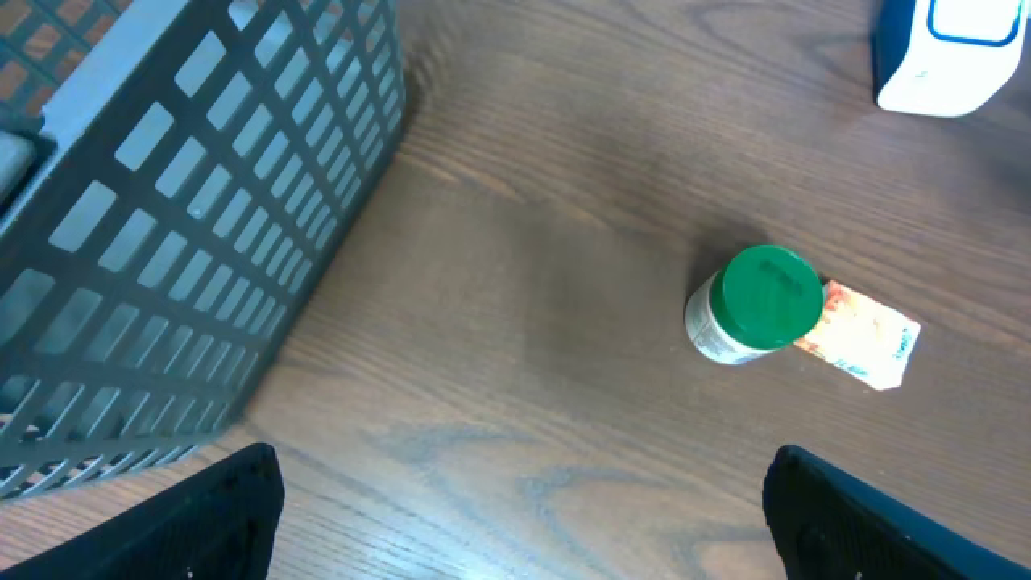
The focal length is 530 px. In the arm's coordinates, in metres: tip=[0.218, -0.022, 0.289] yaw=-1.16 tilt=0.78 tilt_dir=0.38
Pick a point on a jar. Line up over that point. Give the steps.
Jar: pixel (753, 311)
Spot straight below the gripper: (504, 468)
Offset right in the image ≈ 0.155 m
Offset up in the image ≈ 0.095 m
Image right, in the arm's axes = (cos(yaw), sin(yaw)) = (cos(-1.16), sin(-1.16)) = (0.399, -0.917)
Image up, in the arm's axes = (-sin(yaw), cos(yaw)) = (0.917, 0.399)
Move = offset right × image right + offset up × image up = 0.155 × (0.399, -0.917) + 0.095 × (0.917, 0.399) = (0.149, -0.104) m
New position = tip + move = (0.218, -0.022) + (0.149, -0.104) = (0.367, -0.126) m
Distance to move = √(0.149² + (-0.104)²) = 0.182 m
Lined up already (within 0.02 m)? 0.182 ≥ 0.02, so no
